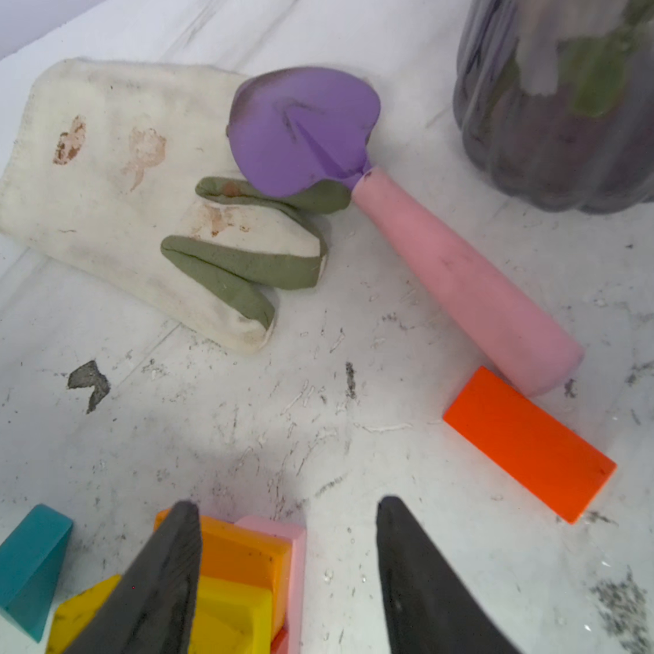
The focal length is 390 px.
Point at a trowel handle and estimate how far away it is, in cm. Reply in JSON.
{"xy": [535, 353], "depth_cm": 13.6}
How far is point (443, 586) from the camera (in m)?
0.07
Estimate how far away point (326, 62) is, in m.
0.22
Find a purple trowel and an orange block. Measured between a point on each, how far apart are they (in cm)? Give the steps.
Purple trowel: pixel (303, 119), depth ≈ 18.5 cm
Orange block: pixel (562, 469), depth ≈ 13.6 cm
Gap across the image ≈ 16.1 cm
Depth gap = 18.5 − 13.6 = 4.9 cm
Distance = √(gap across the image² + depth gap²) = √(16.1² + 4.9²) = 16.8 cm
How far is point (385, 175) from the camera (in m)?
0.16
